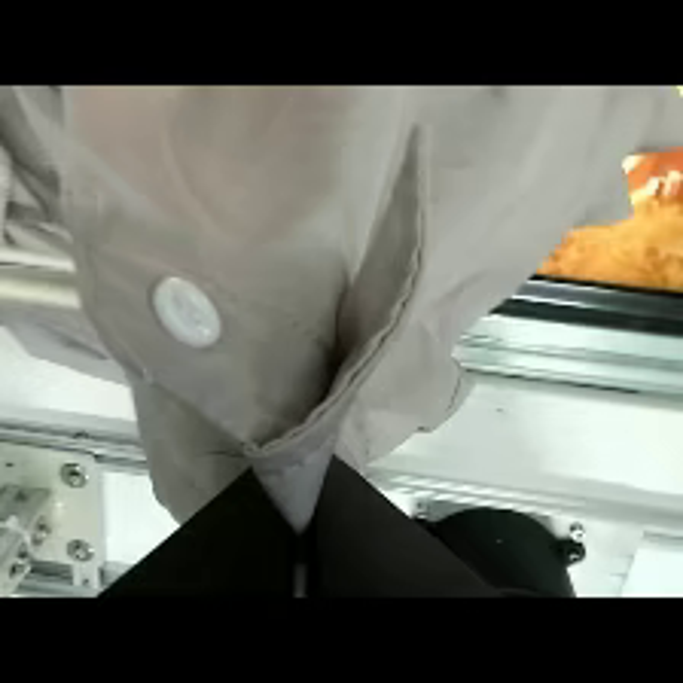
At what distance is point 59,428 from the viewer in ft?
1.62

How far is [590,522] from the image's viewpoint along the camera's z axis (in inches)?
18.61

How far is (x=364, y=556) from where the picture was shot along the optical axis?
0.10 meters

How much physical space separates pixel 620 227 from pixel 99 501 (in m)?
0.39

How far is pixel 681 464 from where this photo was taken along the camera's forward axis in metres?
0.45

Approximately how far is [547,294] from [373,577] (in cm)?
34.5

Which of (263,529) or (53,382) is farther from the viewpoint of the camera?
(53,382)

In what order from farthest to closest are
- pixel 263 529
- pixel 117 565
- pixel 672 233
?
1. pixel 117 565
2. pixel 672 233
3. pixel 263 529

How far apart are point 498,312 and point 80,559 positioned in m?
0.36

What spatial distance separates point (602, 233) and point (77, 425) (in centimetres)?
35.7

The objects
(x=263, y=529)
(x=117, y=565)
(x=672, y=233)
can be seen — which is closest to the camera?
(x=263, y=529)

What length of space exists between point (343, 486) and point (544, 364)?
0.33 m

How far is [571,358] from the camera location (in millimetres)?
423

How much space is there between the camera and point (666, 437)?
0.44m

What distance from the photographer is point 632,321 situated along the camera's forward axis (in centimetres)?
40.7

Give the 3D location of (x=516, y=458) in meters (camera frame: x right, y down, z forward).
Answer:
(0.145, 0.052, 0.459)

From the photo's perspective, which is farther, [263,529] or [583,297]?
[583,297]

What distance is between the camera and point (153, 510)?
0.52 metres

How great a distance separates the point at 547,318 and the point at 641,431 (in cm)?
9.9

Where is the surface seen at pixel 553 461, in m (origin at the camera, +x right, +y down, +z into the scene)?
(0.168, 0.054, 0.456)

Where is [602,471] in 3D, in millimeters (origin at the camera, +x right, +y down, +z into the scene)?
(198, 60, 454)

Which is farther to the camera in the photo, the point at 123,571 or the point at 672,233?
the point at 123,571

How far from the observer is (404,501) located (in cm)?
48.5
